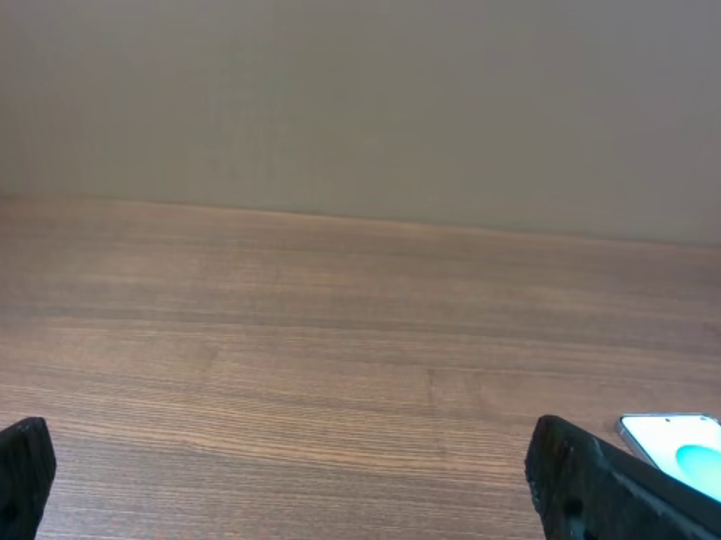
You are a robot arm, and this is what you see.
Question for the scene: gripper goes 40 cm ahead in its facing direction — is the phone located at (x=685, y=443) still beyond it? no
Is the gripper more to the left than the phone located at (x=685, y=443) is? yes
